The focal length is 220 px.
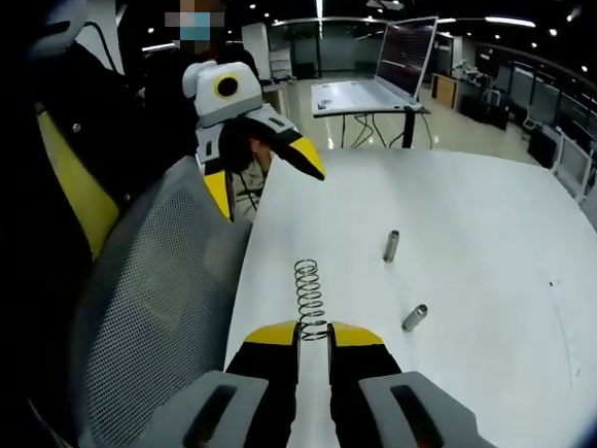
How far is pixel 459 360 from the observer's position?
17.7 centimetres

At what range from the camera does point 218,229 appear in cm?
34.2

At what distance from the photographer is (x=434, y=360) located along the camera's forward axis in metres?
0.189

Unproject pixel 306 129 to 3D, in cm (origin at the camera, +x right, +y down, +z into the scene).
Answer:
(9.3, -129.0, 276.4)

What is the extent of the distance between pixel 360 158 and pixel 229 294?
1.461 feet

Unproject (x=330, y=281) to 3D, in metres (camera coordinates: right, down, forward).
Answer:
(0.045, 0.081, 0.297)

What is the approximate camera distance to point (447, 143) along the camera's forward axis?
2.217m

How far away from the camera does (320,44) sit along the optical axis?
13.543 ft

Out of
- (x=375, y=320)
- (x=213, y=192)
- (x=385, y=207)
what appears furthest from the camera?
(x=385, y=207)

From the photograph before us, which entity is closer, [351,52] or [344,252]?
[344,252]

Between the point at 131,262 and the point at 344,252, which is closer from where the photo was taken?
the point at 131,262

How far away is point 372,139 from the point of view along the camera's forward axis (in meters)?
2.343

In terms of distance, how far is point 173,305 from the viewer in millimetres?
233

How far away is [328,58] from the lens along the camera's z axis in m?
4.352

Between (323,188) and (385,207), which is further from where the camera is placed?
(323,188)

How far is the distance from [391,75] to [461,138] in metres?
2.914

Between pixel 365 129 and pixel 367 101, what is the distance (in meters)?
2.415

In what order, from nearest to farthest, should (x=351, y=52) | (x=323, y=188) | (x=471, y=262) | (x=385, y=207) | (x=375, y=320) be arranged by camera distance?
(x=375, y=320)
(x=471, y=262)
(x=385, y=207)
(x=323, y=188)
(x=351, y=52)

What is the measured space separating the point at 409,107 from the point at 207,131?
43.4 centimetres

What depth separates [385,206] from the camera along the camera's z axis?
0.393m

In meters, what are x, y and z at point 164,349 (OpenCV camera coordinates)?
(-0.165, 0.150, 0.193)

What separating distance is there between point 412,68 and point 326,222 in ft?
1.443

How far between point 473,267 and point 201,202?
45.9 cm
